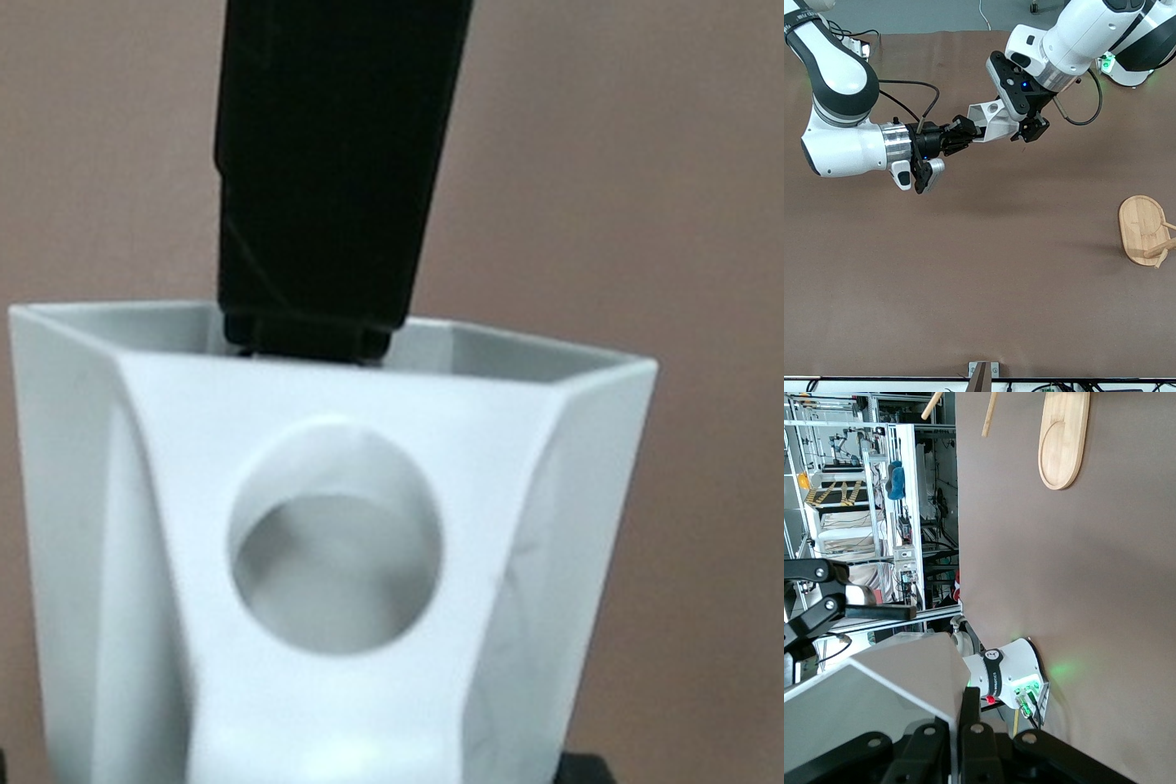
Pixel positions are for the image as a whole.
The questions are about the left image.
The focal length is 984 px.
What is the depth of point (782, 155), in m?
0.653
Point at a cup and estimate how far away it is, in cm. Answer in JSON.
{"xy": [317, 692], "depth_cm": 10.7}
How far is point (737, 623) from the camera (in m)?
0.577
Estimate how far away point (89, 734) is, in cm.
13.6
